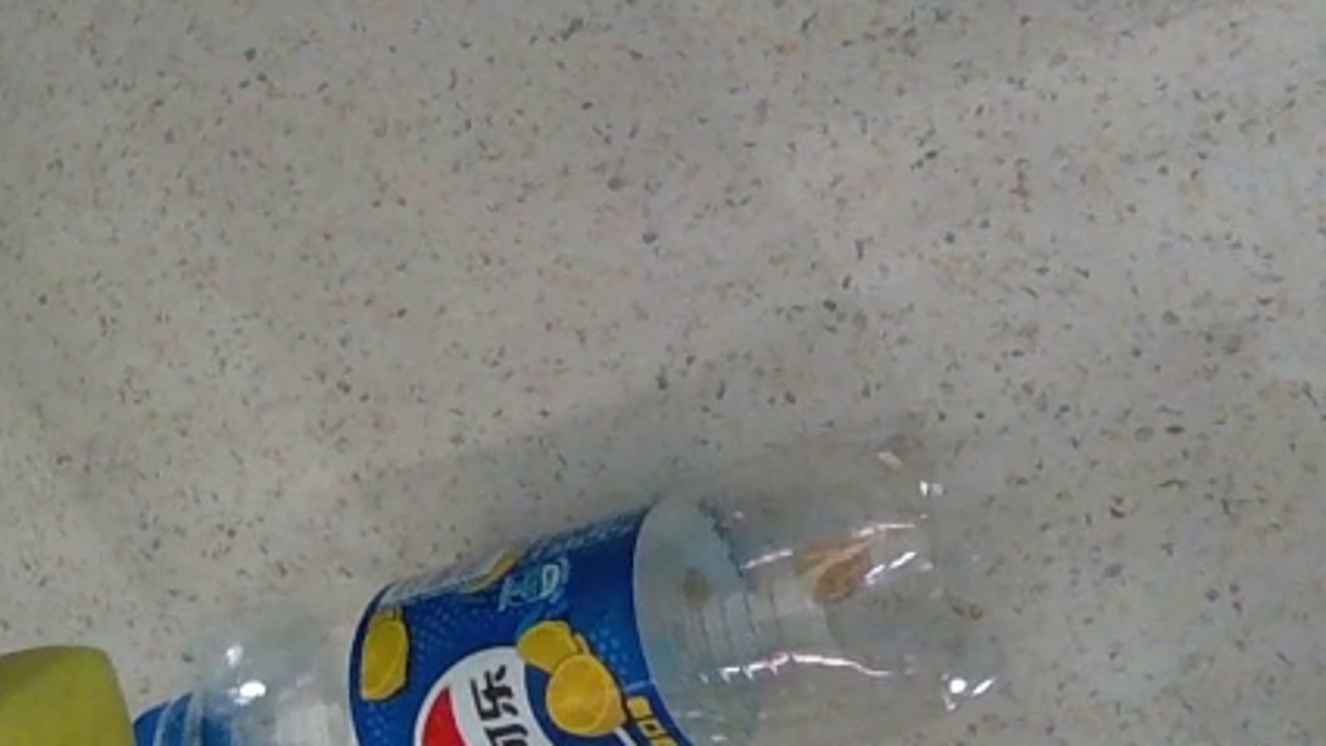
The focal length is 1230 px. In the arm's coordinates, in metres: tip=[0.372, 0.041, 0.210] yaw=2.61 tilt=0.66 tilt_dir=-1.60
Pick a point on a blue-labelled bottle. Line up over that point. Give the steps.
Blue-labelled bottle: at (778, 613)
Spot straight below the gripper: (1030, 494)
Gap right in the picture ≈ -0.059 m
Gap up in the picture ≈ -0.029 m
Picture right, in the arm's axes = (cos(yaw), sin(yaw)) = (cos(2.61), sin(2.61)) = (-0.862, 0.507)
Picture up, in the arm's axes = (-sin(yaw), cos(yaw)) = (-0.507, -0.862)
Move = gap right * picture right + gap up * picture up = -0.059 * (-0.862, 0.507) + (-0.029) * (-0.507, -0.862) = (0.066, -0.005) m
Goal = tip + move = (0.372, 0.041) + (0.066, -0.005) = (0.438, 0.036) m
Length of the move = sqrt(0.066^2 + (-0.005)^2) = 0.066 m
Lined up to begin with (within 0.02 m)? 0.066 >= 0.02, so no
